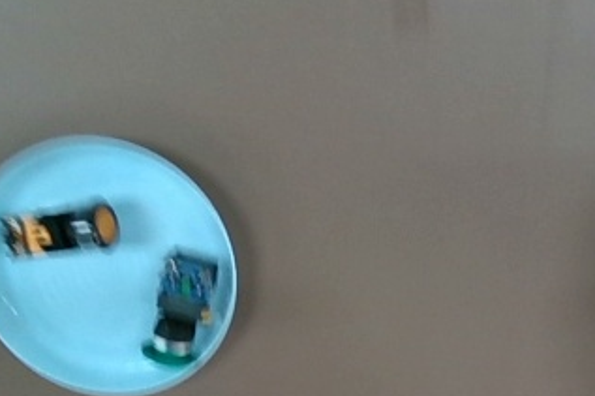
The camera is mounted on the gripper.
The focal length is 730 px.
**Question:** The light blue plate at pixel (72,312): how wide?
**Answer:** 191 mm.

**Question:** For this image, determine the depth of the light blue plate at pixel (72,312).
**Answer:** 534 mm.

